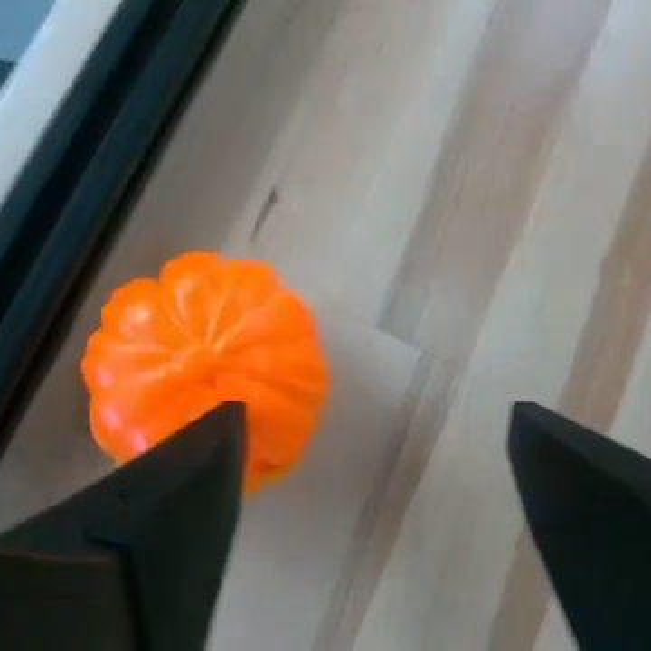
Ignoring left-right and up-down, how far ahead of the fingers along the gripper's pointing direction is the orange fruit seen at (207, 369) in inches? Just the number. 0.2
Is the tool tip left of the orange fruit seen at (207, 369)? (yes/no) No
